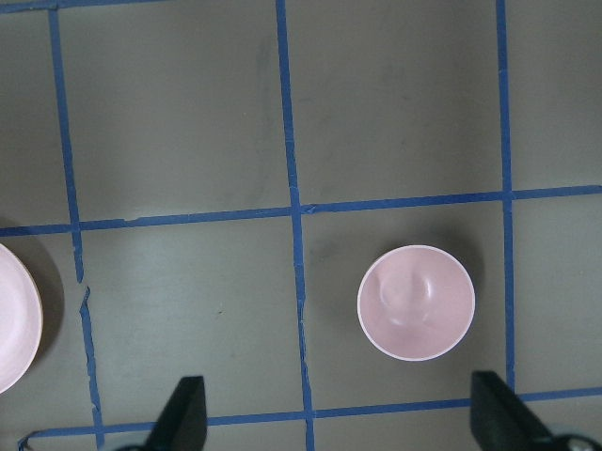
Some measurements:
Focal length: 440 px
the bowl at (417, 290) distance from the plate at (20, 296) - 44 cm
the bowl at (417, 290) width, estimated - 12 cm
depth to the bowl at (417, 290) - 48 cm
